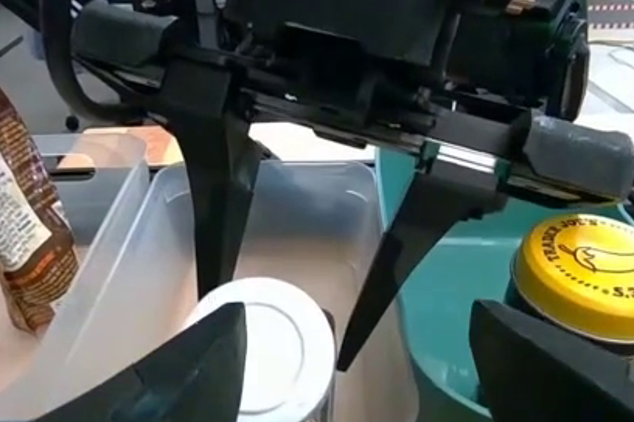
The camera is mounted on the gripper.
### Turn this picture upside down. Is the brown packet @ (6, 217) then on the left or right of the yellow-capped jar?
Right

### If you ran np.fliplr on the photo, which side would the brown packet @ (6, 217) appear on, left or right?
Right

### If the image centre were the origin and the x-axis pointed left, would the yellow-capped jar's x value be negative or positive?
Negative

